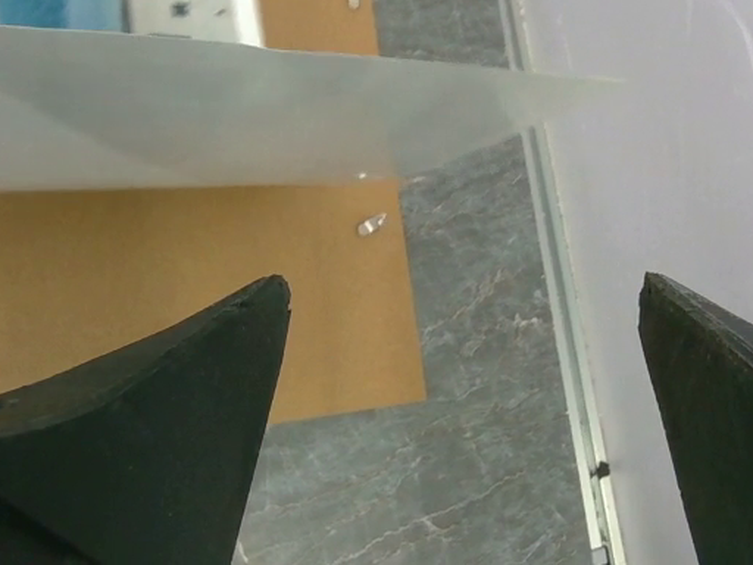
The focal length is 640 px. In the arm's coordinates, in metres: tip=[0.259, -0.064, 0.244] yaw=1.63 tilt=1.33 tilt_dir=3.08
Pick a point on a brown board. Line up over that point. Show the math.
Brown board: pixel (3, 284)
Going straight down, the gripper lands at: (279, 404)
Offset right in the picture ~ -0.138 m
Offset up in the picture ~ 0.048 m
Picture right, in the arm's axes = (cos(yaw), sin(yaw)) = (cos(1.63), sin(1.63)) = (-0.059, 0.998)
Picture up, in the arm's axes = (-sin(yaw), cos(yaw)) = (-0.998, -0.059)
Move = offset right * picture right + offset up * picture up = -0.138 * (-0.059, 0.998) + 0.048 * (-0.998, -0.059) = (-0.040, -0.141) m
Target = tip + move = (0.259, -0.064) + (-0.040, -0.141) = (0.219, -0.205) m
Length of the move = sqrt((-0.040)**2 + (-0.141)**2) = 0.147 m
Lined up already (within 0.02 m)? 0.147 >= 0.02, so no
